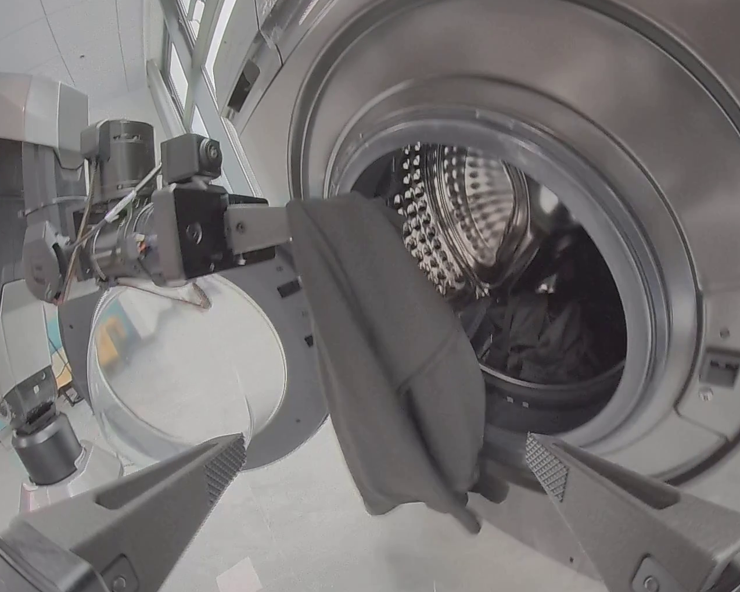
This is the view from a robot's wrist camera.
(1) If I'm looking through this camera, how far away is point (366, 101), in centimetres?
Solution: 19.8 cm
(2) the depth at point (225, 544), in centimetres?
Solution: 56.0 cm
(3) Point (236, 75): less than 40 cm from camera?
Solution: Yes
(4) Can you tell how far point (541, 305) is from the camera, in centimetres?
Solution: 34.8 cm
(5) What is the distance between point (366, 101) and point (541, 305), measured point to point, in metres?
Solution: 0.308 m
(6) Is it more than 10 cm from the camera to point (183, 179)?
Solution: Yes
